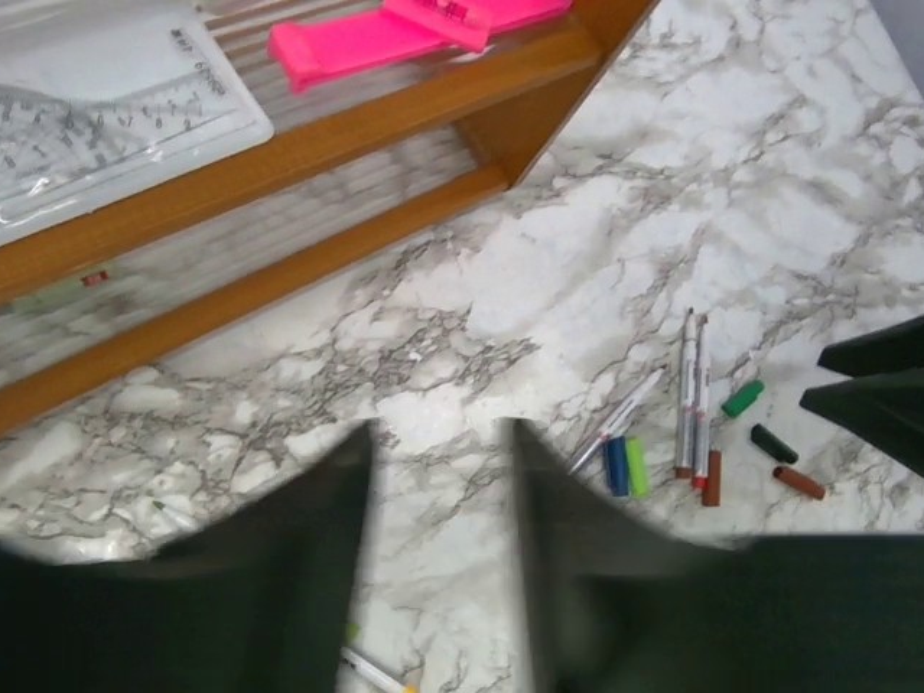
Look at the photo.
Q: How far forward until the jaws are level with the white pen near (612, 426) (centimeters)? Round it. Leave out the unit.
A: 16
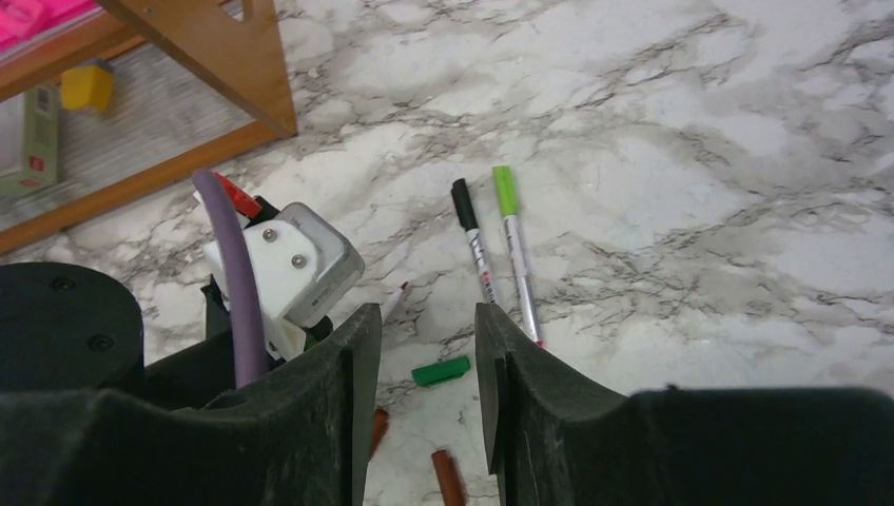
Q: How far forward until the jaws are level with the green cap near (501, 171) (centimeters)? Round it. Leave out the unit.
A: 19
